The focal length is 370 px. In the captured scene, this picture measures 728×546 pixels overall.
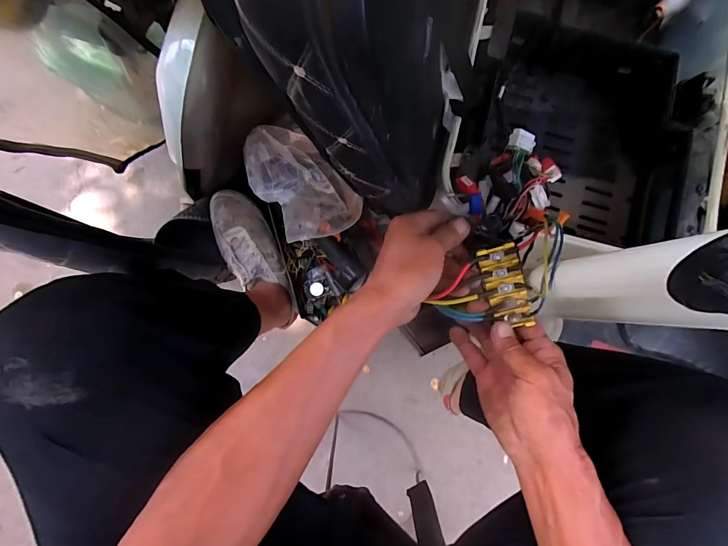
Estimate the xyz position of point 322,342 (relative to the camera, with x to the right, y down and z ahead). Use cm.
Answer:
(-3.4, 5.6, 30.2)

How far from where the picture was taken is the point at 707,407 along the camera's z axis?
0.961 feet

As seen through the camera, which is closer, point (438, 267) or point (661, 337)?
point (438, 267)

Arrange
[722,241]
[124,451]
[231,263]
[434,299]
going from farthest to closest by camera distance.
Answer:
[231,263] → [434,299] → [124,451] → [722,241]

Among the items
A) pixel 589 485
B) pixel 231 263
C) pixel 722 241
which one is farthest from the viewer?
pixel 231 263

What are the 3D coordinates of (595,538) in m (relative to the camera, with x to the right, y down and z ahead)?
(0.178, 0.203, 0.283)

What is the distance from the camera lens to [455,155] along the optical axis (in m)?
0.41

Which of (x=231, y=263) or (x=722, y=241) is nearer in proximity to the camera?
(x=722, y=241)

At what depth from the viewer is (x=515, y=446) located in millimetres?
325

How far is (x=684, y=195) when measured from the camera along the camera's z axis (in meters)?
0.42

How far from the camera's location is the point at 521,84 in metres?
0.49

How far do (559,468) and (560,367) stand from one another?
0.08 meters

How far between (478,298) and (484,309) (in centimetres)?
1.3

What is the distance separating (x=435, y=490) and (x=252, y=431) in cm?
79.4

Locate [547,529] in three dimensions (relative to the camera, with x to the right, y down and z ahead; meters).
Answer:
(0.151, 0.210, 0.303)

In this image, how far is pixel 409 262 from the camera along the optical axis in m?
0.33

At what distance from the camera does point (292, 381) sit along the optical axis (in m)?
0.29

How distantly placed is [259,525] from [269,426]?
7.0cm

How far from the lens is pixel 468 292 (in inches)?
14.80

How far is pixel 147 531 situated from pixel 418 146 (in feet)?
1.14

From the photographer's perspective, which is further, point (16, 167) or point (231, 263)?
point (16, 167)

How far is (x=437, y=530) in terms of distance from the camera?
397 millimetres

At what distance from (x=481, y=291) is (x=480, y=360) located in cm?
7.6
